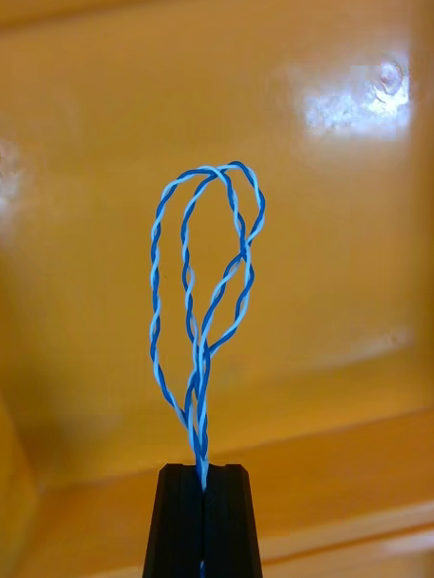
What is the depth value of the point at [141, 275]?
217 mm.

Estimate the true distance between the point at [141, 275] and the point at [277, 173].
96 mm.

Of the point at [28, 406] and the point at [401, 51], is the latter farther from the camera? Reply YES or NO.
NO.

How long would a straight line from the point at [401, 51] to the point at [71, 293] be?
223 mm.

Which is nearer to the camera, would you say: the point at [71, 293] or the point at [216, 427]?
The point at [71, 293].

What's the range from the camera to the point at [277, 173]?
209 mm.

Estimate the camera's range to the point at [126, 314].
222 mm.

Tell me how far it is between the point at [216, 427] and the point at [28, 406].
121 mm.

